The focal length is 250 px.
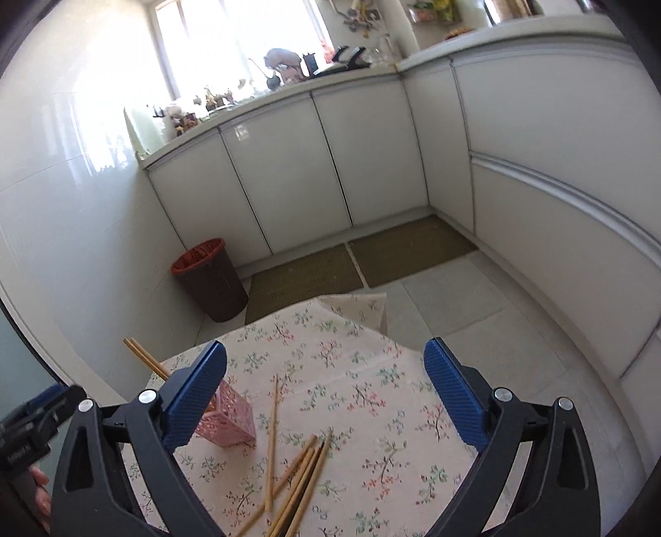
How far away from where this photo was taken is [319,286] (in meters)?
1.035

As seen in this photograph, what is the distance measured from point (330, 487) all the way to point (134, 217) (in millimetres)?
1039

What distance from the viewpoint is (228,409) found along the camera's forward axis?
0.966ft

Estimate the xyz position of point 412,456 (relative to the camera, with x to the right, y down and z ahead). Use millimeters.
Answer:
(105, 221, 236)

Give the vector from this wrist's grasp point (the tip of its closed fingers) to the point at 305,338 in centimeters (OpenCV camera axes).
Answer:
(-3.8, 8.2, 32.6)

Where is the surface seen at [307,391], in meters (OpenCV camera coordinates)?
(-0.029, 0.184, 0.368)

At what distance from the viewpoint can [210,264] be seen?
0.890m

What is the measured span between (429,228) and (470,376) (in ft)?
3.850

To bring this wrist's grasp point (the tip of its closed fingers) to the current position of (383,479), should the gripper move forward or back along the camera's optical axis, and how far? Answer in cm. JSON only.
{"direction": "forward", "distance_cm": 9.4}

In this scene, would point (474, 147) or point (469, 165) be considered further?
point (469, 165)

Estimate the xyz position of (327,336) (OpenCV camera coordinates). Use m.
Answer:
(0.003, 0.113, 0.447)

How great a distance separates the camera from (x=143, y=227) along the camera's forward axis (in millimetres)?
825

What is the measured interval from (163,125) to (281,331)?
4.575 feet

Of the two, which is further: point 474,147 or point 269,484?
point 474,147

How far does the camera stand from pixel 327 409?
332 mm

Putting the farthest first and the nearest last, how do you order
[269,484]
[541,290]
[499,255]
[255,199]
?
[255,199], [499,255], [541,290], [269,484]

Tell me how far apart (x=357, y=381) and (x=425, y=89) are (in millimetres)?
966

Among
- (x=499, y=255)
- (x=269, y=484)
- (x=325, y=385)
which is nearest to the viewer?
(x=269, y=484)

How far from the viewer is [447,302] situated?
2.462 ft

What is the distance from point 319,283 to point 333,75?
86.7 cm

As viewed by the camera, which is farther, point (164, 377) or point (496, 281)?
point (496, 281)

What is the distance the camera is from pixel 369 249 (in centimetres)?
114.6

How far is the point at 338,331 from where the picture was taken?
0.448 m

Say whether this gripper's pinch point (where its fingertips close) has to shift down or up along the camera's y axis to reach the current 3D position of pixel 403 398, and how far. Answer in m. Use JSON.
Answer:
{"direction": "down", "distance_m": 0.135}

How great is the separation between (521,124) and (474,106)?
0.607ft

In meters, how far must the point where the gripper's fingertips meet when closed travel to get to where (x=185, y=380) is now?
0.074

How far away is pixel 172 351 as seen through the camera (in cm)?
80.2
